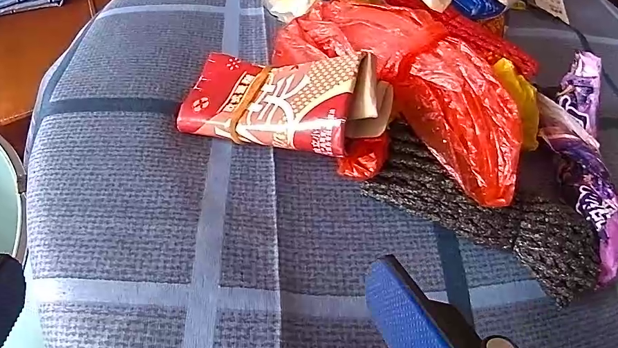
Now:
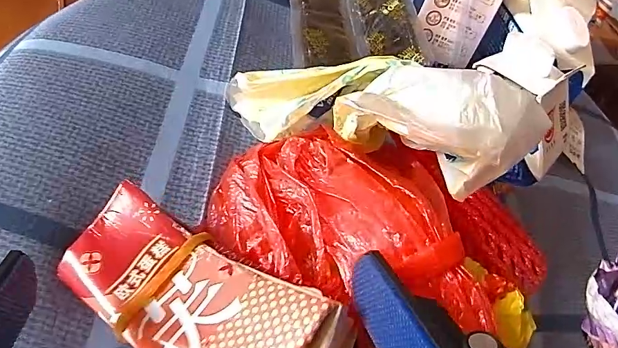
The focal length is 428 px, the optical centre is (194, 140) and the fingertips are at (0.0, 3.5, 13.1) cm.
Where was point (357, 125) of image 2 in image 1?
out of view
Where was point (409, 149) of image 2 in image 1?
out of view
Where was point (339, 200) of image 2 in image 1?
[355, 25]
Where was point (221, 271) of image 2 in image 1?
[292, 70]
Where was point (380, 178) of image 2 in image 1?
[378, 7]
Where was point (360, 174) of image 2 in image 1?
[364, 8]
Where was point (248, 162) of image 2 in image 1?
[290, 26]
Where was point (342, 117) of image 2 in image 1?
out of view
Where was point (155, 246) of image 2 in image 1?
[244, 79]
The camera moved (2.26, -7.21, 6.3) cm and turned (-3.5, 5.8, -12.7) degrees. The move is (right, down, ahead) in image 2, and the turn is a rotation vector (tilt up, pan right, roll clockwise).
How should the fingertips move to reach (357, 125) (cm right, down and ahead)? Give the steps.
Same point in image 1: out of view, so can't triangulate
Estimated depth ≈ 14.6 cm
Right of the camera ≈ 5.9 cm
Down from the camera ≈ -0.5 cm
From the fingertips = (right, down, depth) - fingertips = (5.9, -0.5, 14.6) - (0.0, 3.5, 13.1) = (5.9, -4.0, 1.5) cm
Between the fingers? no
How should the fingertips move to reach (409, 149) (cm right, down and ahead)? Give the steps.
Same point in image 1: out of view, so can't triangulate
Estimated depth ≈ 15.2 cm
Right of the camera ≈ 8.4 cm
Down from the camera ≈ 0.3 cm
From the fingertips = (right, down, depth) - fingertips = (8.4, 0.3, 15.2) - (0.0, 3.5, 13.1) = (8.4, -3.2, 2.1) cm
Between the fingers? no
